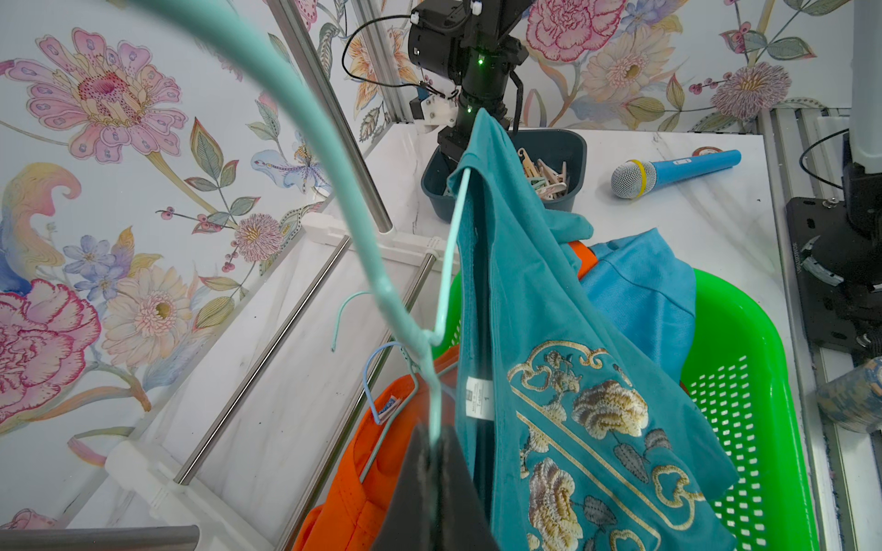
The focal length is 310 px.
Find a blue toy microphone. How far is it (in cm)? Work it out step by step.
Position in the image: (638, 177)
Edge pixels: (612, 185), (714, 152)
Size in pixels = √((714 − 612)² + (185 − 152)²) = 107 px
Real size ≈ 15.0 cm
Distance = focal length × real size / size in pixels = 310 × 15.0 / 107 = 43.5 cm
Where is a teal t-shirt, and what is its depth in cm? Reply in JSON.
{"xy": [611, 469], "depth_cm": 19.4}
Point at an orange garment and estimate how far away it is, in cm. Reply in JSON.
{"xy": [344, 523], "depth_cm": 20.7}
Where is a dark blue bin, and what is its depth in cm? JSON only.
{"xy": [556, 146], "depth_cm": 50.3}
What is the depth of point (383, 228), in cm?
45.7
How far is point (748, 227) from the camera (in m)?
0.40
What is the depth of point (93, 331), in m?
0.41
